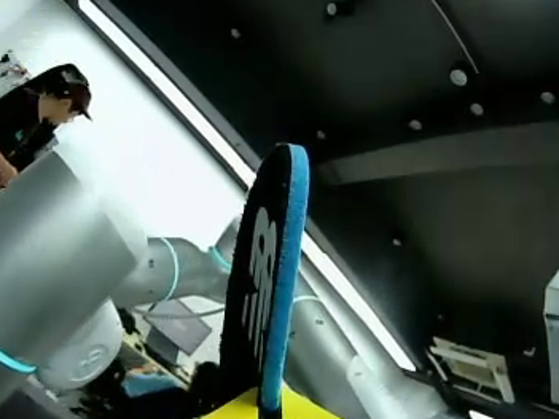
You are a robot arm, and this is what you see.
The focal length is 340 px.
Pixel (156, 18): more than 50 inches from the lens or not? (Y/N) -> Y
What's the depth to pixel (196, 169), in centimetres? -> 321.5 centimetres
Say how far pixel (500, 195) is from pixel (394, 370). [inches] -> 128.6 inches
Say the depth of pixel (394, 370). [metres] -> 4.347 metres
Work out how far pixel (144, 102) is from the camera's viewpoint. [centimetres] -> 298.2 centimetres
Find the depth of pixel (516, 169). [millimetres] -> 1997 millimetres
